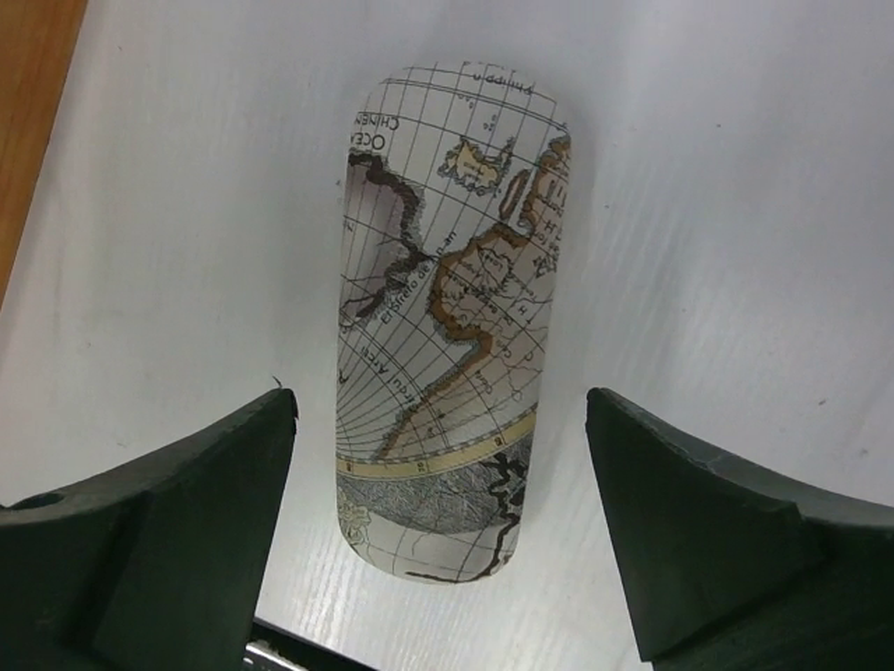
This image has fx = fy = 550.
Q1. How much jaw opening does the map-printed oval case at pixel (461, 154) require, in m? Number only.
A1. 0.06

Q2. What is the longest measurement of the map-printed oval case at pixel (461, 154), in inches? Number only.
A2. 6

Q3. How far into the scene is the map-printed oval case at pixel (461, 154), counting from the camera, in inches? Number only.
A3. 5

